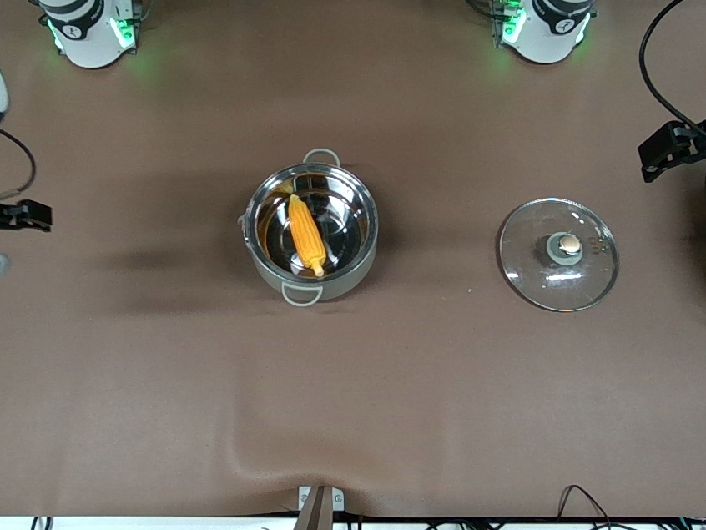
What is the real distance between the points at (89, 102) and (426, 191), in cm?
78.8
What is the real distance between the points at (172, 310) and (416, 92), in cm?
71.5
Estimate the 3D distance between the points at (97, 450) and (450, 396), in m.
0.66
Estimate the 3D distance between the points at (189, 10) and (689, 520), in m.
1.47
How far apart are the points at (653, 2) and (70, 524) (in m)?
1.68
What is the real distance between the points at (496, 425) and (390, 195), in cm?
49.0
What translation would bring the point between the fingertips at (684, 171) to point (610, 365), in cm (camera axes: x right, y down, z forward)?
11.4, 32.1, 37.3
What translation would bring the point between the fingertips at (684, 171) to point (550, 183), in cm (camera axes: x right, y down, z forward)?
5.8, -3.5, 50.5
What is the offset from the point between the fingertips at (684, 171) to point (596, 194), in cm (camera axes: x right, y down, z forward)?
15.0, -1.2, 49.5
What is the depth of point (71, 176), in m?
1.18
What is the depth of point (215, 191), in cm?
116.5
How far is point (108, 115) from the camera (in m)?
1.24
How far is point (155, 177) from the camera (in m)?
1.19
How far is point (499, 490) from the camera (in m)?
0.95
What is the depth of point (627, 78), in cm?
124.2
